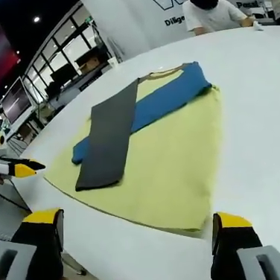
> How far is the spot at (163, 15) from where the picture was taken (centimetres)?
200.1 centimetres
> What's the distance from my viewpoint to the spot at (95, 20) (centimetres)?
215.9 centimetres
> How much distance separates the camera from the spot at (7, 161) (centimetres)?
27.0 centimetres
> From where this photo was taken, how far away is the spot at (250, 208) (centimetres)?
10.6 centimetres
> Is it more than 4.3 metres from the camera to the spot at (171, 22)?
No
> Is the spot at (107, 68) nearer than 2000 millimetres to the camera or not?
No
